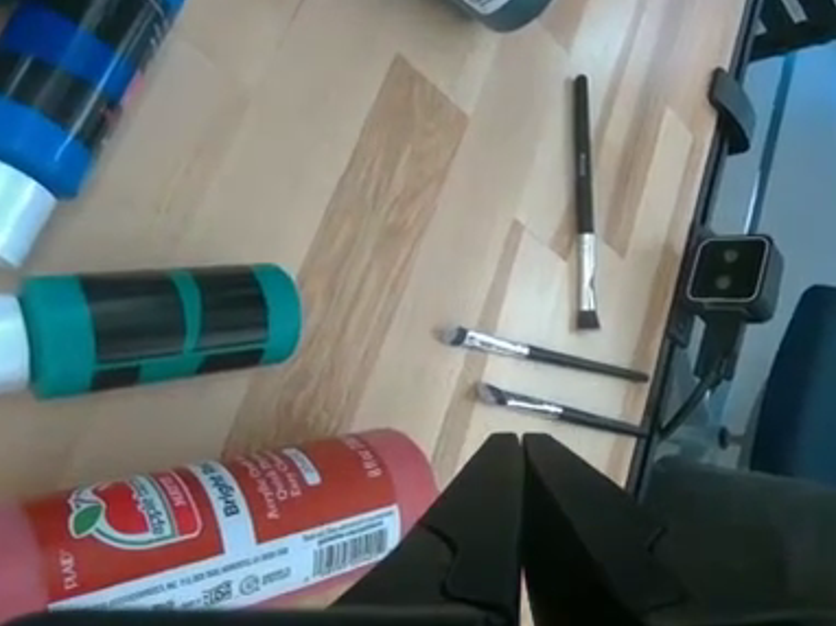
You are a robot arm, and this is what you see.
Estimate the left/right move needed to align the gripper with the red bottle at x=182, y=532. Estimate: 8.6 cm left.
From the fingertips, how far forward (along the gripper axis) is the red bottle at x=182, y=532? 6.2 cm.
